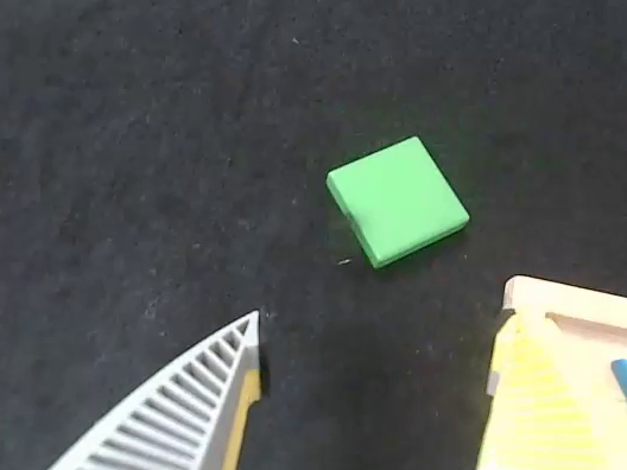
Between pixel column 431, row 457 and pixel column 299, row 184, the one that lies farther from the camera is pixel column 299, row 184.
Between pixel column 431, row 457 and pixel column 40, row 375, the distance is 0.117 m.
A straight line from pixel column 207, row 100 to pixel column 111, row 211 would be 0.054 m long.
Weighing pixel column 118, row 27 against pixel column 420, row 182 for camera distance, the nearer is pixel column 420, row 182.
The distance from pixel column 420, row 182 to pixel column 118, row 27 is 0.130 m.
The range from the camera to pixel column 111, row 211 is 0.179 m.
